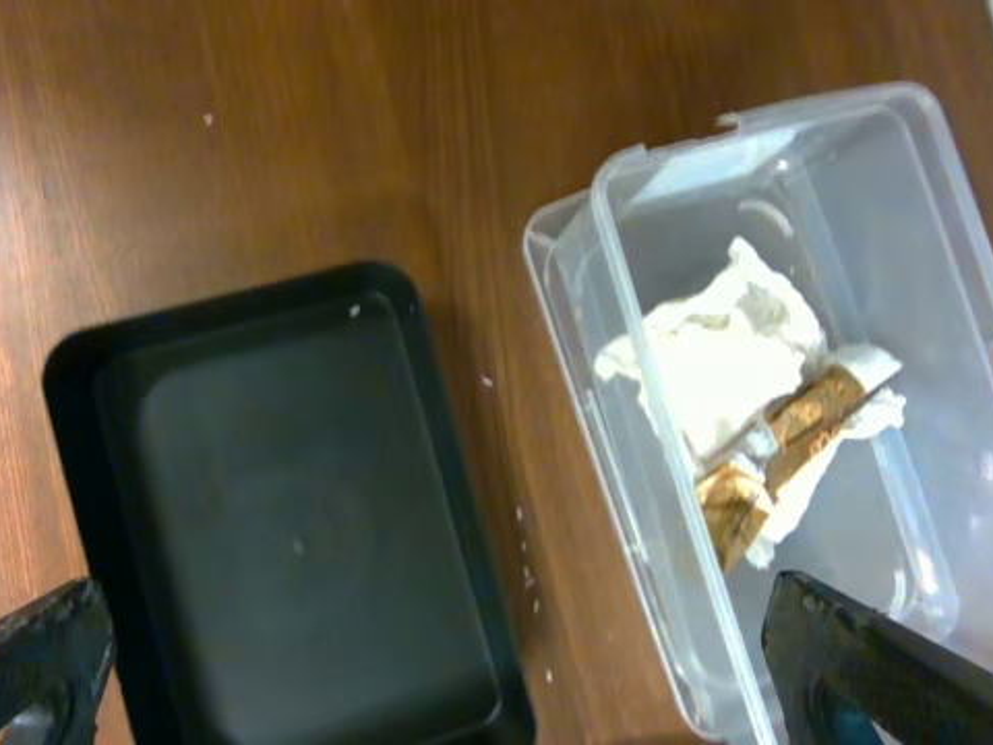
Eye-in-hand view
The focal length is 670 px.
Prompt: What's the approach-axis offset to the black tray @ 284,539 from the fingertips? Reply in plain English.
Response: I'd say 21.6 centimeters.

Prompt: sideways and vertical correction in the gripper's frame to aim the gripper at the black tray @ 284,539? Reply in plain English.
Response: Move 8.7 centimeters to the left and 16.8 centimeters down.

